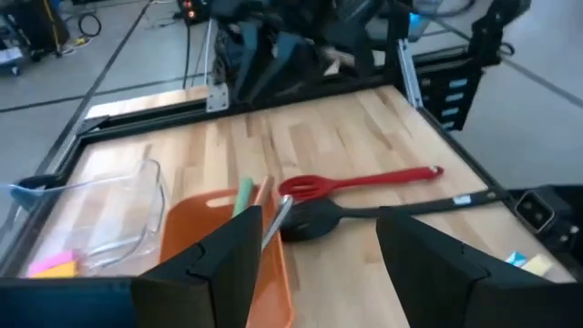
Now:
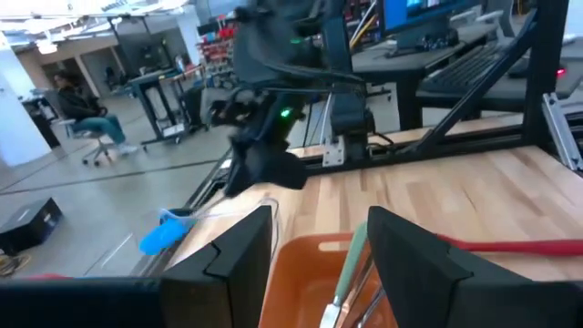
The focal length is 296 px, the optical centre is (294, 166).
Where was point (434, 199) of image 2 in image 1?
[312, 140]
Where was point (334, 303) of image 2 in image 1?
hidden
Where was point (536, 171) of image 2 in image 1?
[391, 110]
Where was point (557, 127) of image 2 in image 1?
[406, 70]
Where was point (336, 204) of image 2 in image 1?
[223, 152]
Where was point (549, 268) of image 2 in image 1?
[392, 193]
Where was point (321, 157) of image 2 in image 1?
[204, 101]
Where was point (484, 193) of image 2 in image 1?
[352, 132]
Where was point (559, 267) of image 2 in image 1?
[399, 192]
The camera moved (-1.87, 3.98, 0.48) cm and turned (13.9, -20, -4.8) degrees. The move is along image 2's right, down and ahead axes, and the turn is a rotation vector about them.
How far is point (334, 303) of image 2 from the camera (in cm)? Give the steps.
Match in image 1: hidden, so can't triangulate
Estimated depth ~ 32.7 cm
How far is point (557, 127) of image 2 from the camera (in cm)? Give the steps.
Match in image 1: (406, 70)
Lens distortion: small
Corrected for the turn = (406, 70) rotated by (-13.9, 20, 4.8) degrees = (545, 149)
Shift in y = 149 - 127 = 22 px
Pixels from centre = 149 - 166 = -17 px
Depth = (focal length * move down - pixels from centre * move ahead) / shift = (296 * 3.98 - (-17) * 0.48) / 22 = (1178.08 - (-8.16)) / 22 = 1186.24 / 22 = 53.9 cm
